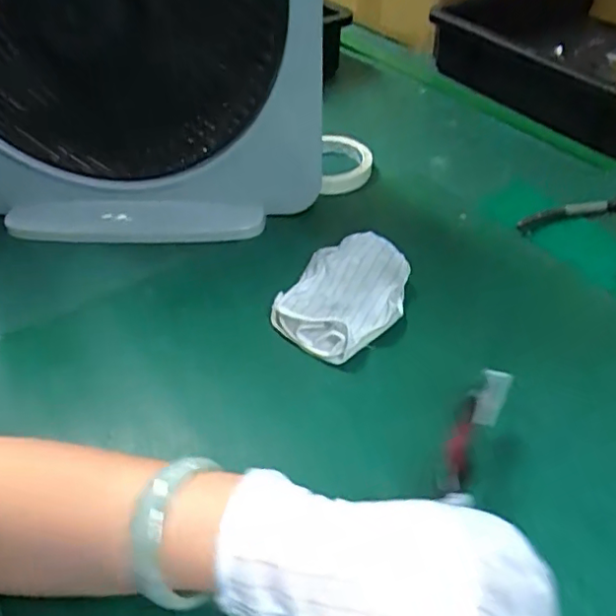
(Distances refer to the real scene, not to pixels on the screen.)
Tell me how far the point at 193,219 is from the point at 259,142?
0.097 metres

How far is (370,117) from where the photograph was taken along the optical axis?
74.9 centimetres

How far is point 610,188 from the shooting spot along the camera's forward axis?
630 mm

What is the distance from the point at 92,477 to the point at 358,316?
249 millimetres

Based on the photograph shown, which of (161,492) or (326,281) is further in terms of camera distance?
(326,281)

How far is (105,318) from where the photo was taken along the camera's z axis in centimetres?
51.0

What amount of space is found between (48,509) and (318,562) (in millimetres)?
141

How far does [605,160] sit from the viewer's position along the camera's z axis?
0.677 metres

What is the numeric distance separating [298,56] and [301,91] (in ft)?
0.085

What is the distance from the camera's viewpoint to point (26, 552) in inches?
11.24

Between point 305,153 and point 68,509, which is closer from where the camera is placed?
point 68,509

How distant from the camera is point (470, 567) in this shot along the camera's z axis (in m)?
0.230

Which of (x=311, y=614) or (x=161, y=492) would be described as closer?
(x=311, y=614)

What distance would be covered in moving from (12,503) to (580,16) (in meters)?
0.989

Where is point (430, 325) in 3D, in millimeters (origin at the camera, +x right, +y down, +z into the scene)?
(100, 15, 502)

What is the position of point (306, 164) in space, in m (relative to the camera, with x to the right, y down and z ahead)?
(-0.002, -0.132, 0.569)

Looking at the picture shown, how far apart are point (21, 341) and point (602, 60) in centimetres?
82.2

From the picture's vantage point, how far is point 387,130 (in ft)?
2.396

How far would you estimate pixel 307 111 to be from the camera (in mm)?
529

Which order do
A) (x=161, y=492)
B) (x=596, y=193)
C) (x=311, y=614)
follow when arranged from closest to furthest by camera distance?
(x=311, y=614) < (x=161, y=492) < (x=596, y=193)

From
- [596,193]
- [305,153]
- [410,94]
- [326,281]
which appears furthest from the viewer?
[410,94]

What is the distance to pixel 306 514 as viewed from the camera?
0.860 feet

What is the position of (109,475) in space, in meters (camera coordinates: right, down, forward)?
(-0.098, 0.083, 0.291)
